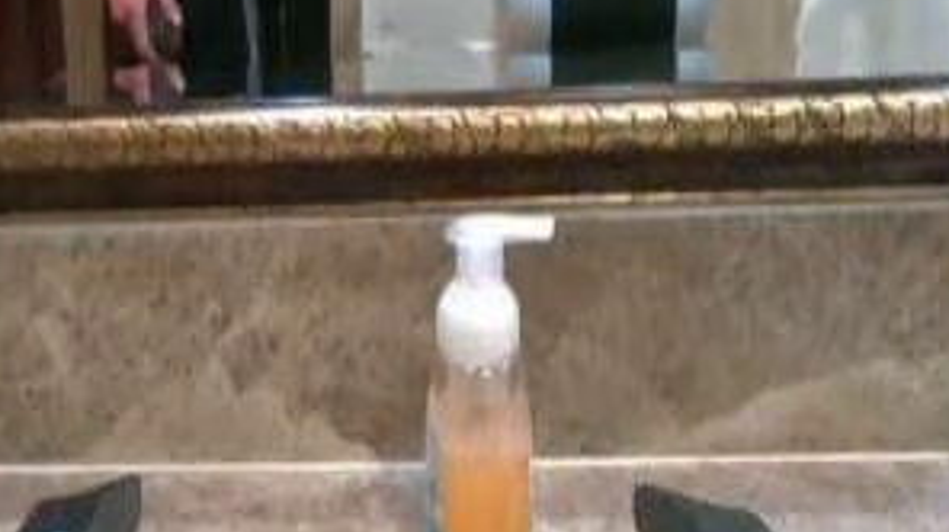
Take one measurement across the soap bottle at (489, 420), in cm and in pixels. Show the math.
Actual size ≈ 4.1 cm
Edge pixels: (426, 417), (529, 422)
Size in the image = √((529 − 426)² + (422 − 417)²) = 103 px
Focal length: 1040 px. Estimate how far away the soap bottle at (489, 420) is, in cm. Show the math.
Depth = focal length × actual size / size in the image = 1040 × 4.1 / 103 = 41.4 cm
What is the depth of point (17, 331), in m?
0.521
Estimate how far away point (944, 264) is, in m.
0.491
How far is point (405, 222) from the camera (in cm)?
50.1
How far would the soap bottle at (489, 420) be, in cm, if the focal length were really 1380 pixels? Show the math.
Depth = focal length × actual size / size in the image = 1380 × 4.1 / 103 = 54.9 cm
